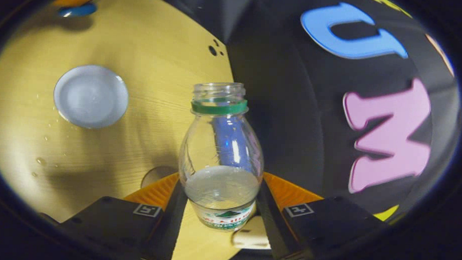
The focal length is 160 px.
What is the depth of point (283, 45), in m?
0.450
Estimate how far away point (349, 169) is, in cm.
31.0
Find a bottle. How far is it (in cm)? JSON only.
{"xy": [219, 156], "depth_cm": 9.2}
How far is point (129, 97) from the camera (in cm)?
21.1
